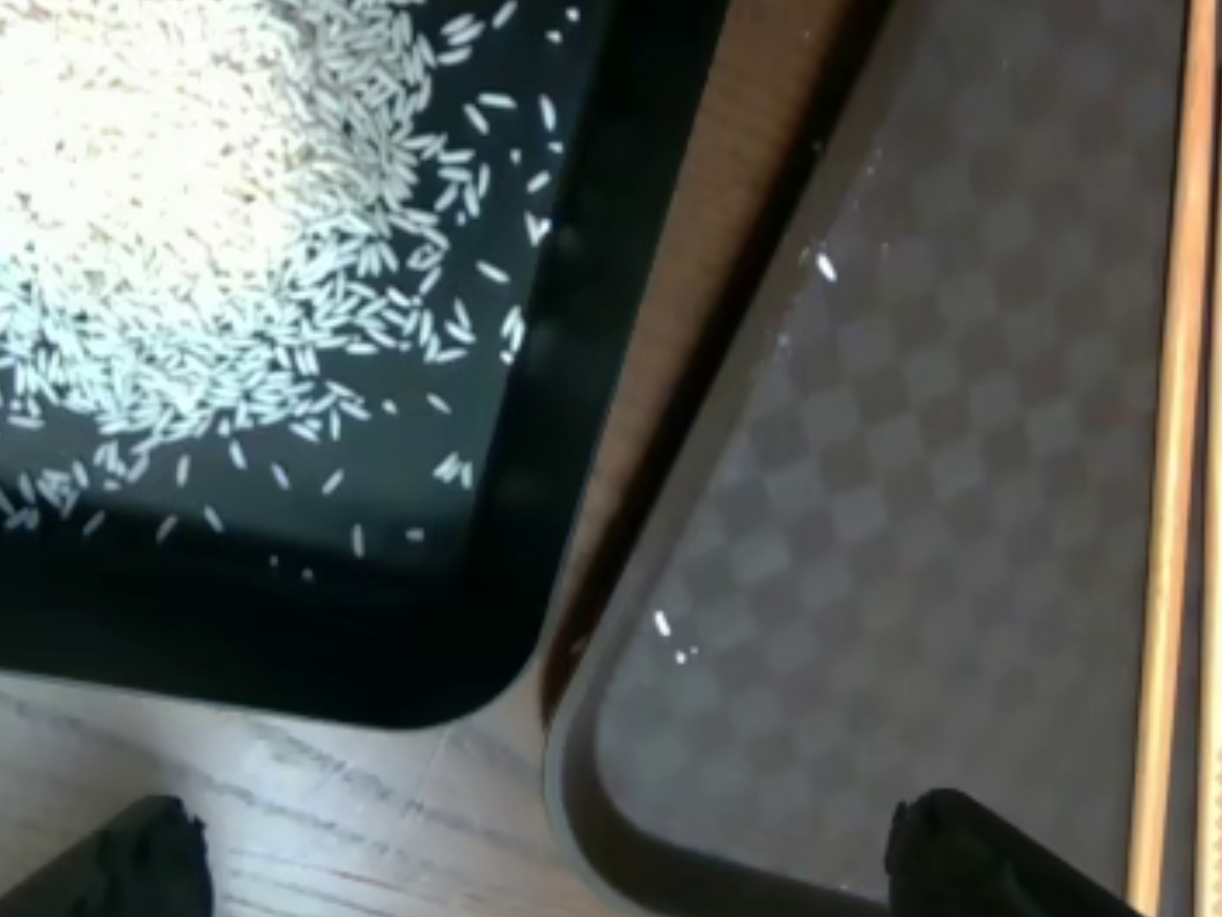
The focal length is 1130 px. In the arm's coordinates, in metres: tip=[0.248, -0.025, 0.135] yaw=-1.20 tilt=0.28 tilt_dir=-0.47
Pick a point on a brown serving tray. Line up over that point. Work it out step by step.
Brown serving tray: at (880, 526)
Going straight down, the gripper lands at: (389, 435)
Offset right in the image: about 0.111 m
Offset up in the image: about -0.026 m
Image right, in the arm's axes = (cos(yaw), sin(yaw)) = (cos(-1.20), sin(-1.20)) = (0.362, -0.932)
Image up, in the arm's axes = (-sin(yaw), cos(yaw)) = (0.932, 0.362)
Move = offset right * image right + offset up * image up = 0.111 * (0.362, -0.932) + (-0.026) * (0.932, 0.362) = (0.016, -0.113) m
Target = tip + move = (0.248, -0.025) + (0.016, -0.113) = (0.264, -0.138) m
Length of the move = sqrt(0.016^2 + (-0.113)^2) = 0.114 m
Lined up already (within 0.02 m)? 0.114 >= 0.02, so no
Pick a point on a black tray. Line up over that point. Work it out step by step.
Black tray: at (116, 647)
Going straight down, the gripper lands at: (389, 435)
Offset right in the image: about -0.053 m
Offset up in the image: about -0.032 m
Image right, in the arm's axes = (cos(yaw), sin(yaw)) = (cos(-1.20), sin(-1.20)) = (0.362, -0.932)
Image up, in the arm's axes = (-sin(yaw), cos(yaw)) = (0.932, 0.362)
Move = offset right * image right + offset up * image up = -0.053 * (0.362, -0.932) + (-0.032) * (0.932, 0.362) = (-0.049, 0.038) m
Target = tip + move = (0.248, -0.025) + (-0.049, 0.038) = (0.199, 0.013) m
Length of the move = sqrt((-0.049)^2 + 0.038^2) = 0.062 m
Lined up already (within 0.02 m)? 0.062 >= 0.02, so no
